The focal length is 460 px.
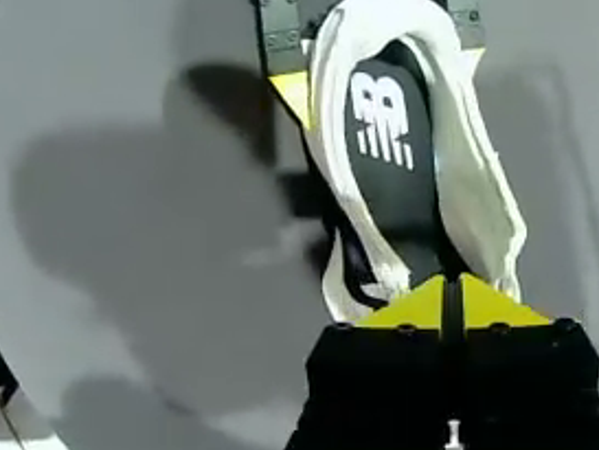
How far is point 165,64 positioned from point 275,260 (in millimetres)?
142

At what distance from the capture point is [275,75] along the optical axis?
0.772ft

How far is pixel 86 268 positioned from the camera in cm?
31.2

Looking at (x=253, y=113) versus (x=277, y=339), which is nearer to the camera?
(x=253, y=113)

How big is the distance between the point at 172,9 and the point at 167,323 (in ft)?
0.681

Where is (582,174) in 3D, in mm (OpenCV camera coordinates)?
(211, -32, 303)

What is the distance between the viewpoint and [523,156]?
29.7 centimetres

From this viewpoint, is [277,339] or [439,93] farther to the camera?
[277,339]

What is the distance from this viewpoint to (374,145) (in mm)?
253

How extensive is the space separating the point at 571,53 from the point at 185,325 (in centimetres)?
34.3

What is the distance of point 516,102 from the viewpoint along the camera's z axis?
11.29 inches

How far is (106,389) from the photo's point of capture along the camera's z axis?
340 mm

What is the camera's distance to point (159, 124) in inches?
11.26

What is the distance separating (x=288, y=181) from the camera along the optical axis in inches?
11.70

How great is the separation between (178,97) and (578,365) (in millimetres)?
265

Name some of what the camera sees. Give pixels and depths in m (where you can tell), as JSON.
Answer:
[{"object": "black insole", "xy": [382, 135], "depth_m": 0.251}, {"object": "shoe", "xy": [488, 209]}]

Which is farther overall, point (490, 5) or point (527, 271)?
point (527, 271)

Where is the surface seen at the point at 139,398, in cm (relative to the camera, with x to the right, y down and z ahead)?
(-13.6, 14.1, 34.2)
